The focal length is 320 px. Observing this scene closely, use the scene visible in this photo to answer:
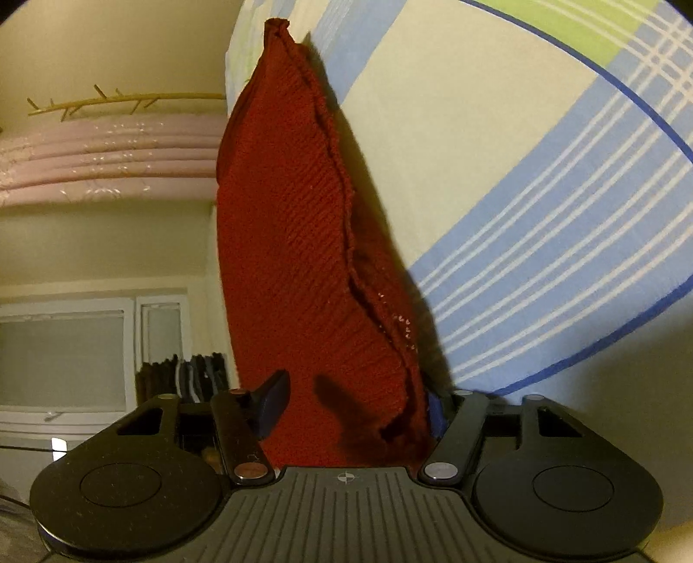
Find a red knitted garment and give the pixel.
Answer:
[299, 260]

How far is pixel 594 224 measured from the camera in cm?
8.3

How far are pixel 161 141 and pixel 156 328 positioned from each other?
1.30 m

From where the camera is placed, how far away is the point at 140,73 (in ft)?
3.94

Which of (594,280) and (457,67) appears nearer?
(594,280)

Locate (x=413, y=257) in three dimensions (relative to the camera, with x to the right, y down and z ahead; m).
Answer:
(0.032, -0.022, 0.159)

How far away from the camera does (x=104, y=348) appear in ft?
5.82

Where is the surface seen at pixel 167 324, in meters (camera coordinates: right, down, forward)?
(-1.273, 0.164, 2.059)

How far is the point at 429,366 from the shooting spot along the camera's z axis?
15.3cm

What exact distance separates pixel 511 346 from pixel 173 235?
2.07 m

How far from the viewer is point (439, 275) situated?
14.5 cm

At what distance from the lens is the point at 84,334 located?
5.660 ft

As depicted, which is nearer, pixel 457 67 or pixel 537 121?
pixel 537 121

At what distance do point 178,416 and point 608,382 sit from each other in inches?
5.15

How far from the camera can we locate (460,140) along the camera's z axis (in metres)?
0.13

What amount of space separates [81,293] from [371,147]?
8.271 feet

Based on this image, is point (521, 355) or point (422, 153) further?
point (422, 153)

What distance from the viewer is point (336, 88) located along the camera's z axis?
0.685 feet
